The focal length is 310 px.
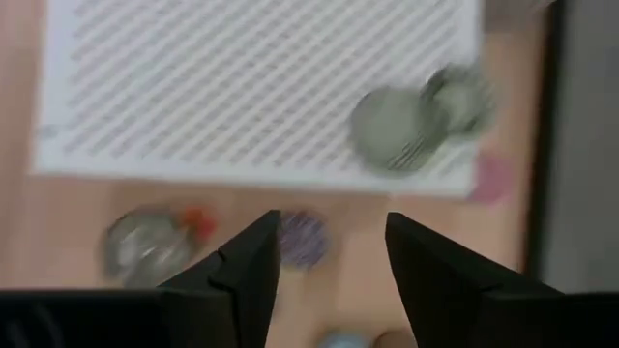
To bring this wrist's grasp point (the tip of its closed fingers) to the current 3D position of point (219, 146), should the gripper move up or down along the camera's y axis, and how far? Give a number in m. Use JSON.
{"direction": "up", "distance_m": 0.038}

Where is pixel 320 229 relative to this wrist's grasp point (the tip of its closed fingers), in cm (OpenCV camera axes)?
(0.4, 4.3, 23.7)

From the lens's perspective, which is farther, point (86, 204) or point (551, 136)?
point (551, 136)

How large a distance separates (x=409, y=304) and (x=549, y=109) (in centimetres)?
46.1

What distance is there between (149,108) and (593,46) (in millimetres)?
546

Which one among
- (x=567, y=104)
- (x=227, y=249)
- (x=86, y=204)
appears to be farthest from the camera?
(x=567, y=104)

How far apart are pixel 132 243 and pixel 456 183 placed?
28.4cm

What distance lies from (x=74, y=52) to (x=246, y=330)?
0.791ft

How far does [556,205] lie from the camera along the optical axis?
0.412m

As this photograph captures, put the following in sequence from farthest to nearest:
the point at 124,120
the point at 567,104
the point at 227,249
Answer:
the point at 567,104 → the point at 124,120 → the point at 227,249

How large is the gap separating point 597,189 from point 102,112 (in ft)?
1.901

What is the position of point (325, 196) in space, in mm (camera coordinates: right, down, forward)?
(22, 29, 389)

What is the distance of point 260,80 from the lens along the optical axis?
0.230m

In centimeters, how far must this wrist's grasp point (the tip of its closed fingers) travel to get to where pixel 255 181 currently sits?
12.9

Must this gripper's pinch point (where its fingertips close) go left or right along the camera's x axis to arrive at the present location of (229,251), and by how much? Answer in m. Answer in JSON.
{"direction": "left", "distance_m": 0.029}

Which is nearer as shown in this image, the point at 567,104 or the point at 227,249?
the point at 227,249

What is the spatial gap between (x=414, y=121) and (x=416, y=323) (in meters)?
0.184

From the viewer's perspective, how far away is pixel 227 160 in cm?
22.6

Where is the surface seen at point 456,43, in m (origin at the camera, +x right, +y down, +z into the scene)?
(0.118, -0.102, 0.245)

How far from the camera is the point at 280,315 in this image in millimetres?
380

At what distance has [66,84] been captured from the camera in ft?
0.704

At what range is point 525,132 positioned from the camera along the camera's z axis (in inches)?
16.45

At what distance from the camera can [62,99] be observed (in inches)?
8.43

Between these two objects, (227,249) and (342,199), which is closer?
(227,249)

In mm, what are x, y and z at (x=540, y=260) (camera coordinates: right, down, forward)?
(307, 115, 410)

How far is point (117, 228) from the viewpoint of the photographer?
0.921ft

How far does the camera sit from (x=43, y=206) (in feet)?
1.160
